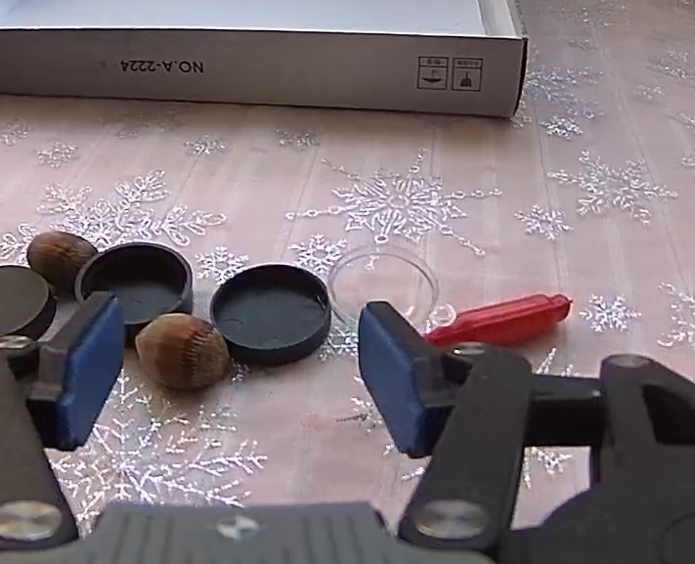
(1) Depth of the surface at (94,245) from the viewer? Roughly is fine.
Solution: Roughly 0.22 m.
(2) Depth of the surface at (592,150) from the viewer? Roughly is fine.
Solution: Roughly 0.28 m.
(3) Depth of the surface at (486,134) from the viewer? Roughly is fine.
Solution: Roughly 0.29 m.
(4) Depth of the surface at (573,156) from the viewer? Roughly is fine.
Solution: Roughly 0.28 m.
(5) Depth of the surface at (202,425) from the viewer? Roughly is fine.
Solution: Roughly 0.18 m.
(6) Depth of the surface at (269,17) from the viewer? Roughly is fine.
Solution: Roughly 0.38 m.
